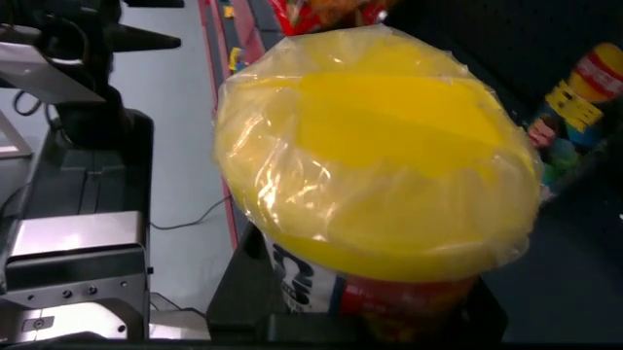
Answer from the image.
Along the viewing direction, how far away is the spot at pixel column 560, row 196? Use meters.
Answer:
I'd estimate 0.375 meters.
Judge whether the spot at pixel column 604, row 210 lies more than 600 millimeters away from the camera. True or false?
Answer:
false
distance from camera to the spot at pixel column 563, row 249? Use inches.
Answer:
13.1 inches or so.
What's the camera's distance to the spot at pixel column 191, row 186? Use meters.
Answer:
The spot at pixel column 191, row 186 sits about 1.259 meters away.
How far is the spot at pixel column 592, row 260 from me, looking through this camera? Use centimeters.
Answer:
About 33.1 centimeters.
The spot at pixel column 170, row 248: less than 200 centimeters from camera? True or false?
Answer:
true
